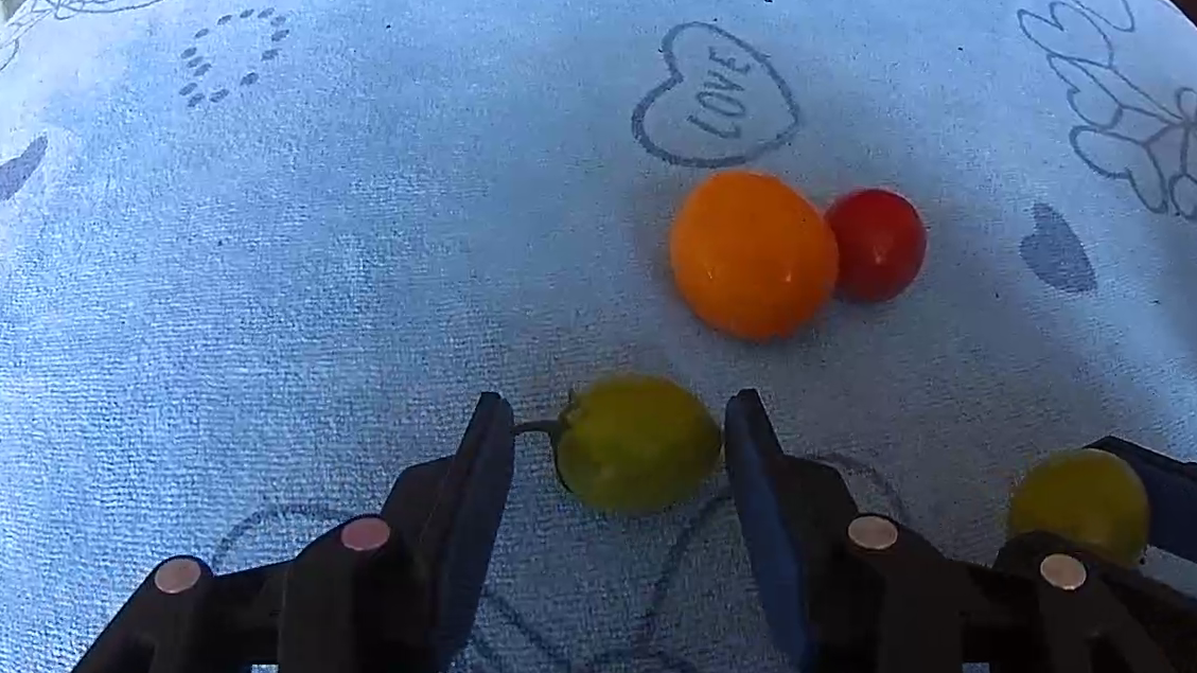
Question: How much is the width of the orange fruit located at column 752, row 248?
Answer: roughly 0.039 m

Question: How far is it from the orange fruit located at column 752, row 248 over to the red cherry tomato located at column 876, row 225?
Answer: roughly 0.037 m

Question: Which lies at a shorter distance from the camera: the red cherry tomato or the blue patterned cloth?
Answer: the red cherry tomato

